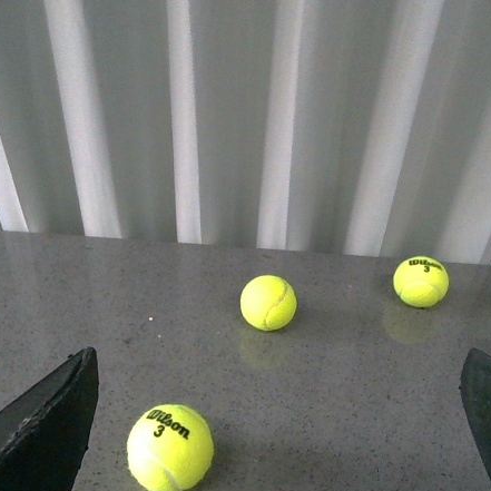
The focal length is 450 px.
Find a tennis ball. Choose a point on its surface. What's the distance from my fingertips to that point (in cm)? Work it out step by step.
Where the fingertips would meet: pixel (274, 367), depth ≈ 10.2 cm
Tennis ball: pixel (170, 444), depth ≈ 32.9 cm
Ahead = object depth - fingertip depth = 32.9 - 10.2 = 22.7 cm
Right of the fingertips ≈ -5.7 cm
Down from the fingertips ≈ 10.5 cm
Distance = sqrt(ahead^2 + right^2 + down^2) = sqrt(22.7^2 + (-5.7)^2 + 10.5^2) = 25.7 cm
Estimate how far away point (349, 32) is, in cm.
55.7
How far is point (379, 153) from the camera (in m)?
0.631
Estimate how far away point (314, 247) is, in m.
0.729
